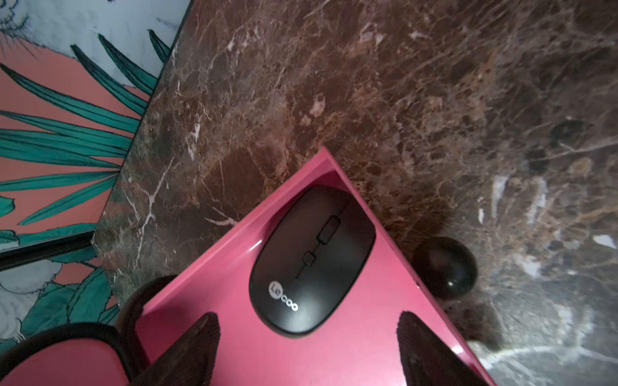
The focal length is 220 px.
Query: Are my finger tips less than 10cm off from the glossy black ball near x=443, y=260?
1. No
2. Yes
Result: 2. Yes
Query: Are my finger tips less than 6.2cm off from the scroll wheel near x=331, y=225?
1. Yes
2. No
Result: 1. Yes
